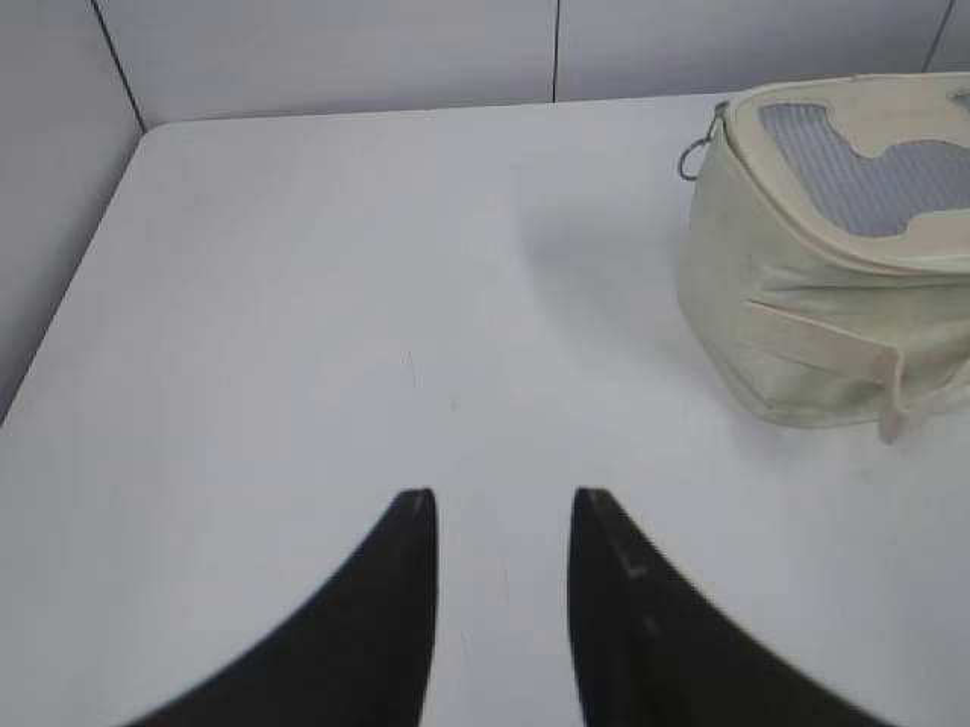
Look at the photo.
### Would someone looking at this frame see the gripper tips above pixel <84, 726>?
Yep

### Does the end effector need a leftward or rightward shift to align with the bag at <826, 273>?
right

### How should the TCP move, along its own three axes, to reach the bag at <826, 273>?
Right 160 millimeters, down 24 millimeters, forward 250 millimeters

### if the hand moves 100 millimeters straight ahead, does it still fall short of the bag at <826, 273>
Yep

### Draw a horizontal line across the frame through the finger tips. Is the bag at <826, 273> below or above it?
Above

